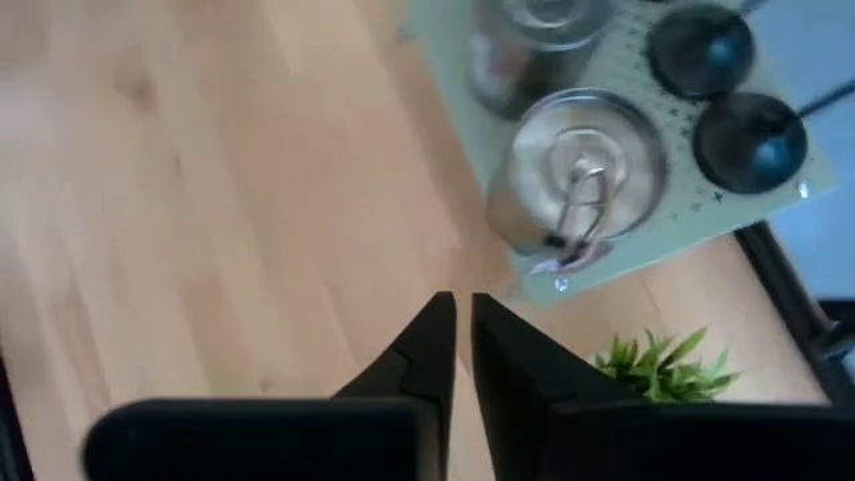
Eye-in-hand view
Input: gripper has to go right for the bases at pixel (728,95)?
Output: Yes
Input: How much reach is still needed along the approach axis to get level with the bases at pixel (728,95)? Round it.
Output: 8 inches
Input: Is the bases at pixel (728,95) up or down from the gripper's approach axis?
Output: Up
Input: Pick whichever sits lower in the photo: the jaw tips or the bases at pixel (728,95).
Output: The jaw tips
